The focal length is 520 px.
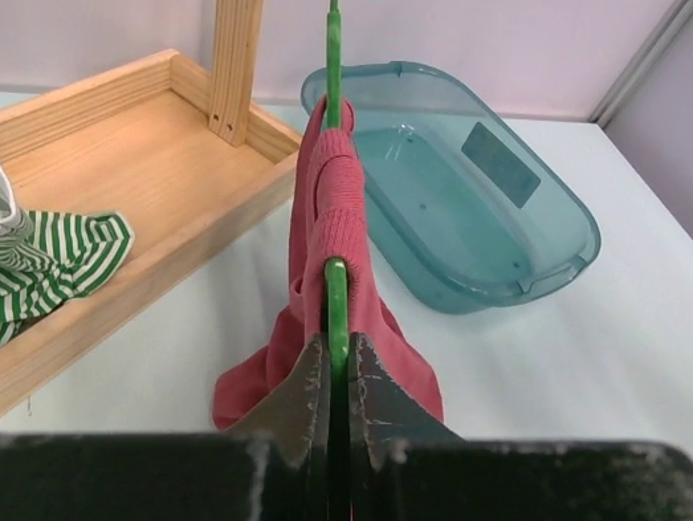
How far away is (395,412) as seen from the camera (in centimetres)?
8.8

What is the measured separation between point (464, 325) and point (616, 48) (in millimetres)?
598

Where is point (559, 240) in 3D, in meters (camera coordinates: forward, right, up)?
(0.610, 0.252, 0.023)

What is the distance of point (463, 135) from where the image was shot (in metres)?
0.708

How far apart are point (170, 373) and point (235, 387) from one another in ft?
0.188

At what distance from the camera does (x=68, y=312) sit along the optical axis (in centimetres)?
38.7

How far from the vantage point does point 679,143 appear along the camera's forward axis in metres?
0.833

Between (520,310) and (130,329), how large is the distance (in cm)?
40.7

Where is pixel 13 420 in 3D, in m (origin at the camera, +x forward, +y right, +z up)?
(0.376, -0.247, -0.119)

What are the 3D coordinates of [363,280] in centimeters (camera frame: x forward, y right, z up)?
(16.2, 0.5, -0.6)

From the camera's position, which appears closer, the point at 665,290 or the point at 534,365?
the point at 534,365

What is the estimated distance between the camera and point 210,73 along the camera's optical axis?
2.040 feet

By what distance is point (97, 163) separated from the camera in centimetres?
55.1

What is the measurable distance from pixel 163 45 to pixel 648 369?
0.686 meters

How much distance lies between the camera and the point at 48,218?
44.3 centimetres

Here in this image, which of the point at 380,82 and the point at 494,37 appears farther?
the point at 494,37

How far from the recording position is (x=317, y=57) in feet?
2.305

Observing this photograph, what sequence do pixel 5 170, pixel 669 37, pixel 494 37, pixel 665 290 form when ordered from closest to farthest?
pixel 5 170, pixel 665 290, pixel 494 37, pixel 669 37

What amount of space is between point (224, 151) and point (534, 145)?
48.6cm

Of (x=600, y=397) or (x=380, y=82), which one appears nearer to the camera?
(x=600, y=397)

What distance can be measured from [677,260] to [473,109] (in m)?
0.362

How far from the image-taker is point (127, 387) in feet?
1.357

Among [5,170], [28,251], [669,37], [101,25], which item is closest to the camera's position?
[28,251]
